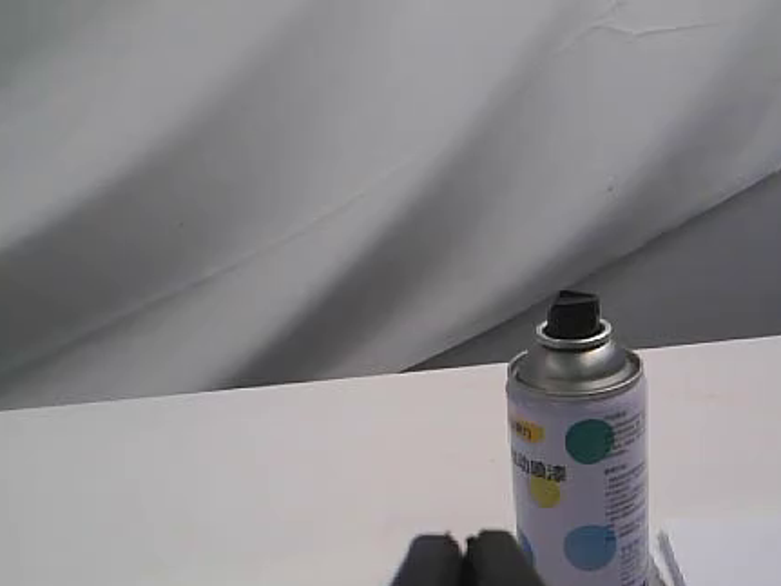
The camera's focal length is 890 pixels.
If the image were rotated by two quarter turns, would the black nozzle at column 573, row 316 sit on the left or right?
Answer: left
If the camera were level and pointing due south, would the black nozzle be toward the west or east?
Answer: west
